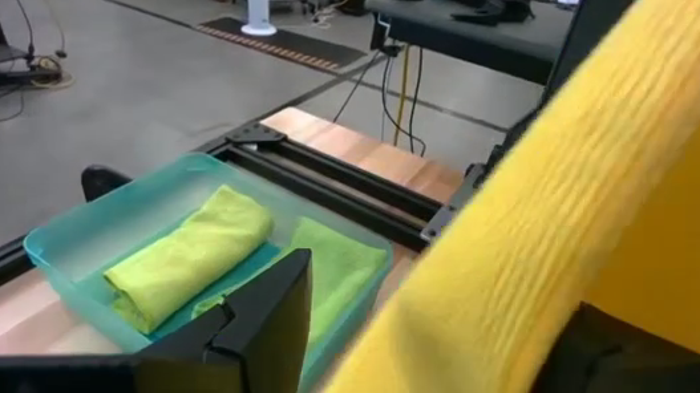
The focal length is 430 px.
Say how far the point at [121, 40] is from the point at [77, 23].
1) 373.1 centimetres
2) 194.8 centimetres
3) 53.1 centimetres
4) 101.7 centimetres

3

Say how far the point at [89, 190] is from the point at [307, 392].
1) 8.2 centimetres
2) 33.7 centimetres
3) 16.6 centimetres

2

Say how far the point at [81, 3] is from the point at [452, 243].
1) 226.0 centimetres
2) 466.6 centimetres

2

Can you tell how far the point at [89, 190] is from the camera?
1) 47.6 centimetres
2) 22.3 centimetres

1

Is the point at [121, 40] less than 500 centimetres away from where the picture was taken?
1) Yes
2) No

1

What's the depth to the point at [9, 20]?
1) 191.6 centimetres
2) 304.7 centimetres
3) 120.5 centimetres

2

